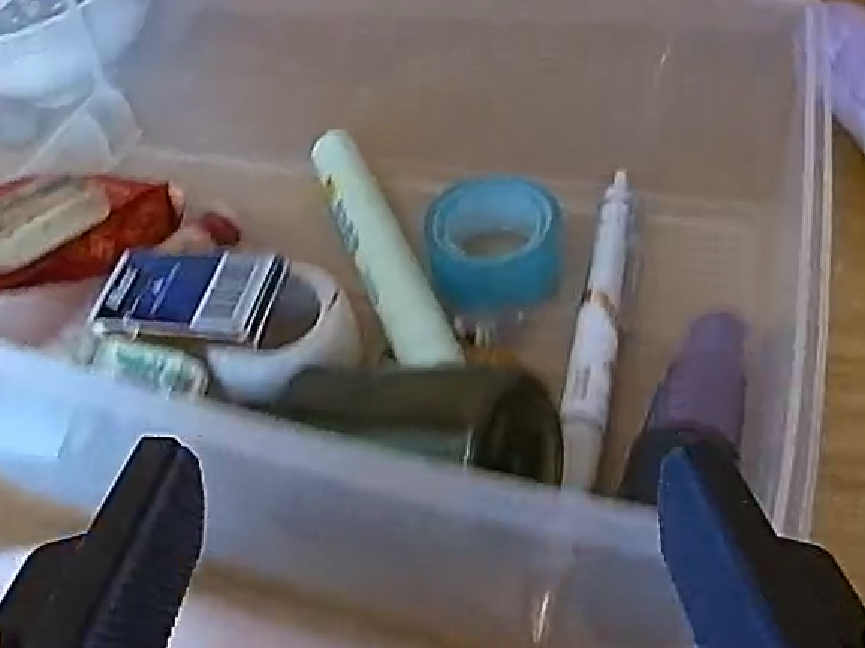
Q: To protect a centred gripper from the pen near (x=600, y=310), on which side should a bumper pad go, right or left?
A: right
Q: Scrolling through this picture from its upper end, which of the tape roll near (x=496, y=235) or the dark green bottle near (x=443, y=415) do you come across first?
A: the tape roll
